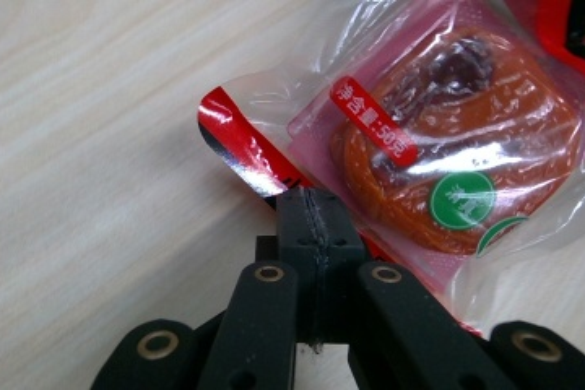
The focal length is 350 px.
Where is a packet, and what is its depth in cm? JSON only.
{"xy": [416, 112], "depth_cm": 8.4}
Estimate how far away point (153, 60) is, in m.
0.14
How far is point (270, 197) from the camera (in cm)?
9.4
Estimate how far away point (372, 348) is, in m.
0.06
